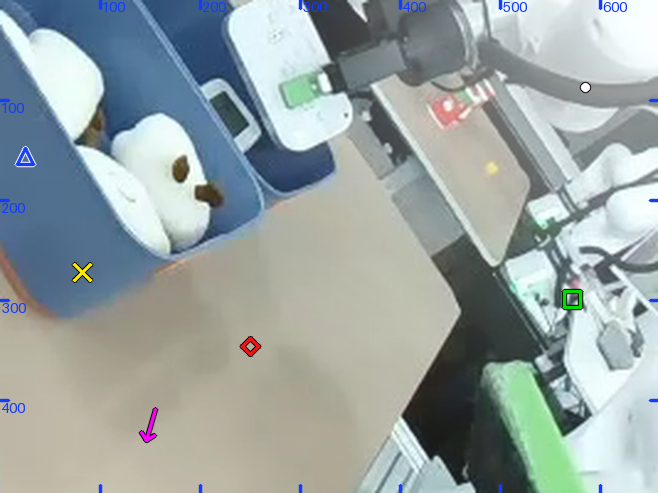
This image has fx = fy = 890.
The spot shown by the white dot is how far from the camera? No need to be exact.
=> I'd say 744 mm.
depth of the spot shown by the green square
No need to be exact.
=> 2345 mm.
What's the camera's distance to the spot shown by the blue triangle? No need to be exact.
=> 493 mm.
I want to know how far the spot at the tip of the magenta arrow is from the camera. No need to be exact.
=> Looks like 554 mm.
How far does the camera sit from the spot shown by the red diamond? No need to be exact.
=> It's about 724 mm away.
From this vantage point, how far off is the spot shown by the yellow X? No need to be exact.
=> It's 505 mm away.
